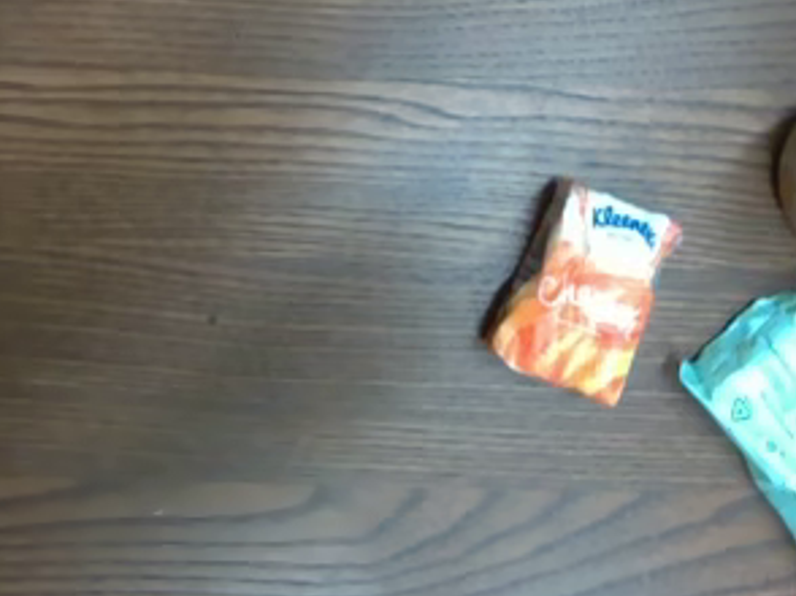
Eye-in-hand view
So the gripper opens to 2.1 cm. Is the orange tissue pack located at 580,291 narrow enough for it? Reply YES or NO.
NO
hey, quick one: which side does the orange tissue pack located at 580,291 need to scoot toward to be centred horizontally in the picture?
left
